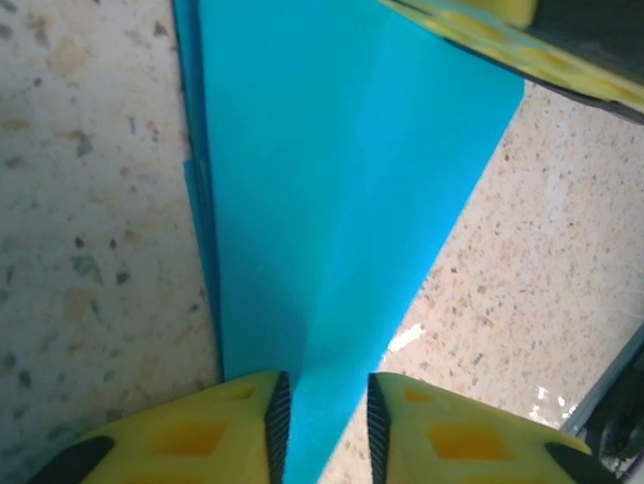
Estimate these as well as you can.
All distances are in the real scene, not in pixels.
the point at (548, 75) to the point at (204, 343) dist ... 8.4 centimetres
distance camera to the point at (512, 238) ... 15.7 centimetres
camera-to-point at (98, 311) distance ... 6.9 centimetres
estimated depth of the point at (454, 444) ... 6.8 centimetres
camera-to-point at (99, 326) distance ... 7.0 centimetres
